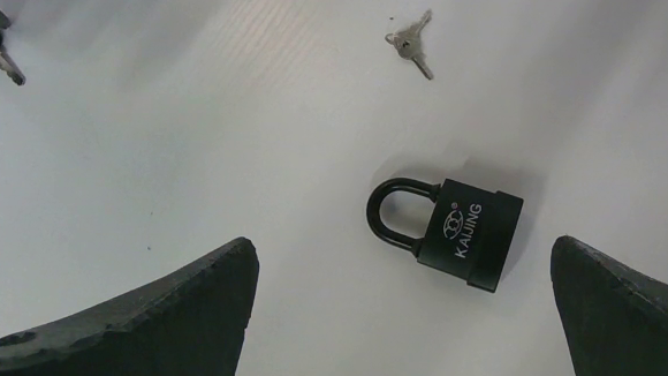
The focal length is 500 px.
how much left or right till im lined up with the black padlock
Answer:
Around 0.034 m right.
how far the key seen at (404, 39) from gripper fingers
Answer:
0.220 m in a straight line.
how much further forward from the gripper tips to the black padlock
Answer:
The black padlock: 0.071 m.
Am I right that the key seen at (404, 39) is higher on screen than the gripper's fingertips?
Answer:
Yes.
